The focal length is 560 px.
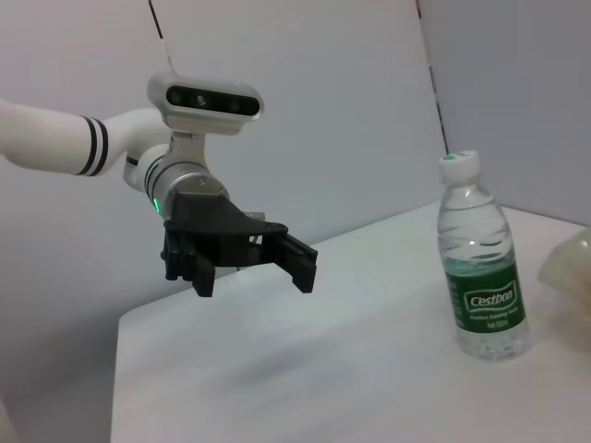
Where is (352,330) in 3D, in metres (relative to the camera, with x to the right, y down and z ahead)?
(0.055, 0.117, 0.606)

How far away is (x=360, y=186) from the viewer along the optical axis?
942mm

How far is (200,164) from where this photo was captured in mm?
517

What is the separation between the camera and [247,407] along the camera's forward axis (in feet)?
1.701

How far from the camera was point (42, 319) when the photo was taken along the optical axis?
0.830 meters

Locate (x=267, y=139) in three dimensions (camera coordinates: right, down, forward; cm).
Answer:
(-5.4, -13.1, 88.1)

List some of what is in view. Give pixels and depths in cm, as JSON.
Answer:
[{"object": "bottle", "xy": [479, 277], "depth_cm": 46.2}]

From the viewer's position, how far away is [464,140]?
0.906 m

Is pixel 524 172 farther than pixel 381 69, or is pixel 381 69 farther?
pixel 381 69

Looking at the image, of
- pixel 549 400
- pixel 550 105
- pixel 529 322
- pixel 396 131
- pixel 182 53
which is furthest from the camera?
pixel 396 131

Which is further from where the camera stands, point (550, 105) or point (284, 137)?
point (284, 137)

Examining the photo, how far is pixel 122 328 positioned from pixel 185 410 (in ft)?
0.956

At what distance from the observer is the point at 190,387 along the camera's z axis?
0.583 m

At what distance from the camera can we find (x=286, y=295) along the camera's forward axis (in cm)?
75.2

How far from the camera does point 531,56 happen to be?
0.698 metres

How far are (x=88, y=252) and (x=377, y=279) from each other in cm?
42.9

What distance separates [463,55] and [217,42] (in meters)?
0.361

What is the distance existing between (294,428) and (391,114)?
0.594 metres
